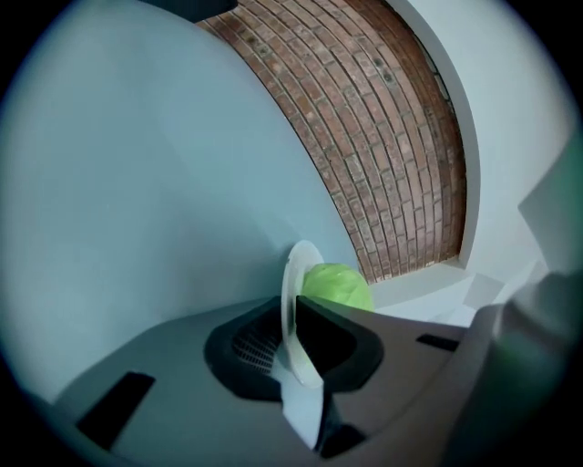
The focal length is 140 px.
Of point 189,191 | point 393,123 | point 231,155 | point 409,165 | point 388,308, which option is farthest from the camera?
point 388,308

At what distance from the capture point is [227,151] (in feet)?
0.417

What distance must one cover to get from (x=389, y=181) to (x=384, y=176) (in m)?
0.031

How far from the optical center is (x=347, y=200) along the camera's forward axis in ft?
1.915

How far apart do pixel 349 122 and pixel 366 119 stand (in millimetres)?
69

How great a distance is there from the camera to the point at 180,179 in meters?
0.080

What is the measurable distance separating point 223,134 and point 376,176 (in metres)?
0.583

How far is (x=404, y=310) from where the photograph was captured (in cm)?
66.4

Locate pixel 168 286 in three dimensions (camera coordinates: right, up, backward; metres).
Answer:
(-0.066, -0.030, -0.057)

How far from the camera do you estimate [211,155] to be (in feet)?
0.357

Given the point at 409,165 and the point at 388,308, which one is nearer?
the point at 409,165

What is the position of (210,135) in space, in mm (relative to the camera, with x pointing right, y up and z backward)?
(-82, 98, -112)

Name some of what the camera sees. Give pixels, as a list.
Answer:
- white plate (294, 273)
- green vegetable (337, 286)

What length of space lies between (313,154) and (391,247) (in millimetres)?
632

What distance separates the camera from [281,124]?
0.348 m

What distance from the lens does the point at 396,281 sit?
747mm

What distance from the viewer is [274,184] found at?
192 mm

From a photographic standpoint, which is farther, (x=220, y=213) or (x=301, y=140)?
(x=301, y=140)
